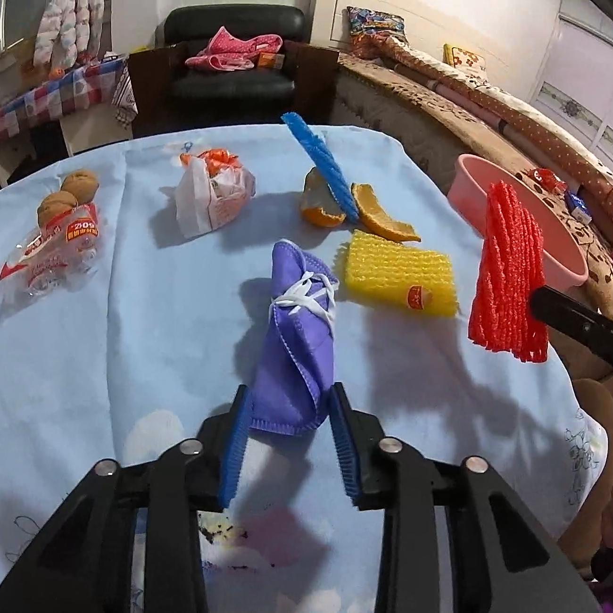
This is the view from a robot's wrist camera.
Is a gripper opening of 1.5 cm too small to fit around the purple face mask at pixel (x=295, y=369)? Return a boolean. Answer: True
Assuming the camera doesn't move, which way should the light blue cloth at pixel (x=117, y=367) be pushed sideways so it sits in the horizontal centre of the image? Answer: right
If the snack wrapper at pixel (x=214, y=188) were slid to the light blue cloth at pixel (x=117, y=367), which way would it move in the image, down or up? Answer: down
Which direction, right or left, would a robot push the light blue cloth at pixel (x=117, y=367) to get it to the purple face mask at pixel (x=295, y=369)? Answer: right
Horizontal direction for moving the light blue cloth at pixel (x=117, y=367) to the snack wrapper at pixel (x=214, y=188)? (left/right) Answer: right
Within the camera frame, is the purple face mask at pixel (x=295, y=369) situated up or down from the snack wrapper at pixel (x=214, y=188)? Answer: down
